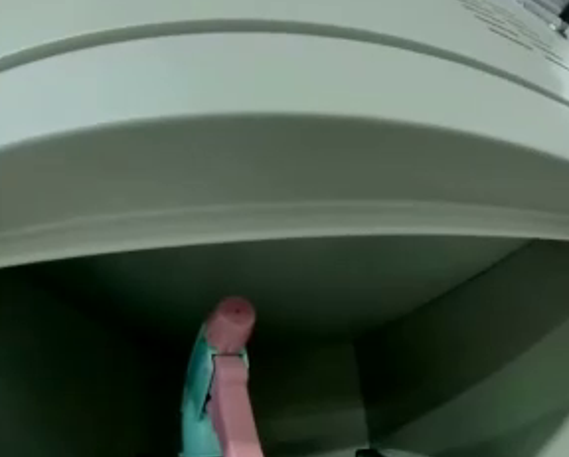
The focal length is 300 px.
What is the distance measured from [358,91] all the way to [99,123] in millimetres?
46

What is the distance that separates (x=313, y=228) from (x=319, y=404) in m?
0.393

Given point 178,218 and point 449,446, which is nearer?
point 178,218

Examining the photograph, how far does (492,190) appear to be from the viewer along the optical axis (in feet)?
0.230

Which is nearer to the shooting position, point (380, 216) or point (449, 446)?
point (380, 216)

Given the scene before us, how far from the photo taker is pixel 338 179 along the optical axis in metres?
0.062

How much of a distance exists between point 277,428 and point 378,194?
0.394m

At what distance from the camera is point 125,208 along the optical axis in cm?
5.7

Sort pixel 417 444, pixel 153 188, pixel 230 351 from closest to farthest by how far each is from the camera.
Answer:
pixel 153 188
pixel 230 351
pixel 417 444

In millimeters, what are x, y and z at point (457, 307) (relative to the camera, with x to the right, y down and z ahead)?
(146, 59, 228)

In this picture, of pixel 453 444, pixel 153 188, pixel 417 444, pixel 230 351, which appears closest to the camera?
pixel 153 188

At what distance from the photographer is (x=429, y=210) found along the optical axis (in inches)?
2.83

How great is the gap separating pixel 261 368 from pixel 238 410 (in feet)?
1.123

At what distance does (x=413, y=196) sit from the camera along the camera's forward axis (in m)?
0.069

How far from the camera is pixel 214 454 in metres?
0.084

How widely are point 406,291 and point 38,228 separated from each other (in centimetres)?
23.8

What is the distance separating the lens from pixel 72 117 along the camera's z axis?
4.5 centimetres

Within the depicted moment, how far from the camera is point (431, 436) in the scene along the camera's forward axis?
9.17 inches

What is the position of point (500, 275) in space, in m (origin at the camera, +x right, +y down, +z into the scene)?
(0.152, 0.025, 0.188)

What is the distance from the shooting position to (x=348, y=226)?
2.63 inches

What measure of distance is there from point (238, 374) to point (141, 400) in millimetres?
252

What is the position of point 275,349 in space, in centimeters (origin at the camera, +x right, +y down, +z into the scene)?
(-1.1, 17.0, 39.9)

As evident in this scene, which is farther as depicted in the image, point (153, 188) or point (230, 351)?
point (230, 351)
